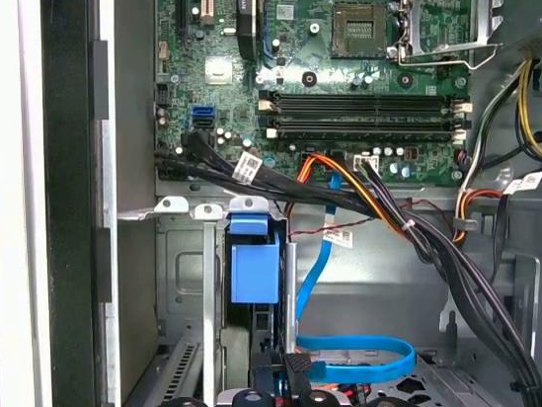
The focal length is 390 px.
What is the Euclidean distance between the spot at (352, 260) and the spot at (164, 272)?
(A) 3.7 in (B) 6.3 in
(B)
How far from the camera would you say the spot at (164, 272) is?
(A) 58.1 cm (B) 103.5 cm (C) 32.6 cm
(C)
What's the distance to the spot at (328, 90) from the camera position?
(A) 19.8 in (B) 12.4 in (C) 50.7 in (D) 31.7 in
(B)
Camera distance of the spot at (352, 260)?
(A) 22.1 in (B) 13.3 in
(B)
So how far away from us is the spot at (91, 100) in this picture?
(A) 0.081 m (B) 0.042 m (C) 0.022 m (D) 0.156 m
(D)
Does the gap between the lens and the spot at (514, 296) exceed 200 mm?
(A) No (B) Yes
(B)
